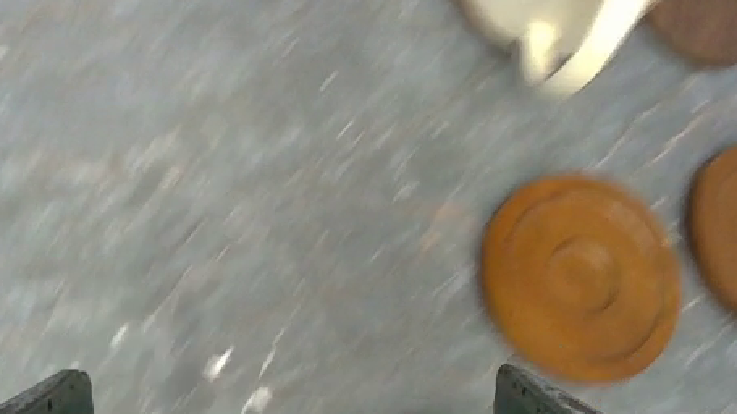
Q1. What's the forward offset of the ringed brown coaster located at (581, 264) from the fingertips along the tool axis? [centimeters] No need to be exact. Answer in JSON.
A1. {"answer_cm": 16}

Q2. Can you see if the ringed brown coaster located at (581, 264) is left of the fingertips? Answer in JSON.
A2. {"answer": false}

